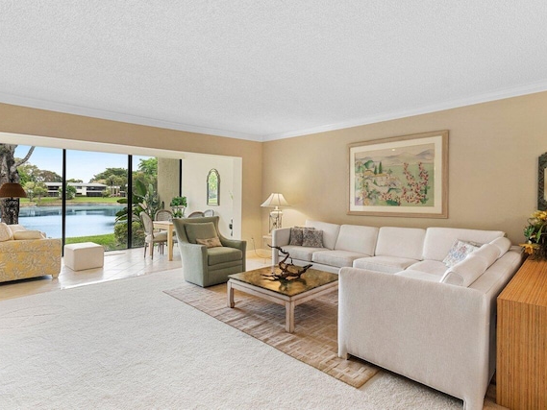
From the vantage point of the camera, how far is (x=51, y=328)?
10.3ft

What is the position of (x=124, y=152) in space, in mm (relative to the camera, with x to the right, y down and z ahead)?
(-3151, -1117, 6750)

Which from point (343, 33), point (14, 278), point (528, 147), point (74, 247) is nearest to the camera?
point (343, 33)

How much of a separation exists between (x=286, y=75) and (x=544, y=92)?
9.69 feet

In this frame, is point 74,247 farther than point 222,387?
Yes

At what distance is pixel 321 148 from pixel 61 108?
4.12 meters

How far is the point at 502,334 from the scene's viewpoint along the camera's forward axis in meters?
2.08

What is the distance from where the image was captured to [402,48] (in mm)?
2799

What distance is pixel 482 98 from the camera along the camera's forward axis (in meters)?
4.13

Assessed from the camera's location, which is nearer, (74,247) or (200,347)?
(200,347)

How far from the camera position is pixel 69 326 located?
3.19 meters

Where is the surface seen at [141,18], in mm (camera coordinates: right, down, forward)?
(-940, -1331, 2282)

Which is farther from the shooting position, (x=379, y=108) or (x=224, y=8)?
(x=379, y=108)

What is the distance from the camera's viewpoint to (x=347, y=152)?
219 inches

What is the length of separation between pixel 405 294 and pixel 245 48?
7.66ft

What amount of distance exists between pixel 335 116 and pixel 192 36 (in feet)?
10.2

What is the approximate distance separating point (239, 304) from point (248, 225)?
3.03 meters

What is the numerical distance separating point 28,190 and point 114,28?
5766 millimetres

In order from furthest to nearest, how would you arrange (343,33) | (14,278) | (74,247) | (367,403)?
(74,247) > (14,278) > (343,33) > (367,403)

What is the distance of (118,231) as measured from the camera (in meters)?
7.73

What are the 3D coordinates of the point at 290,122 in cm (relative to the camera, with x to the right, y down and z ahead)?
(30, -143, 557)

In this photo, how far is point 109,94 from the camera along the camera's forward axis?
13.1ft

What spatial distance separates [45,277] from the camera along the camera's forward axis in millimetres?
5124
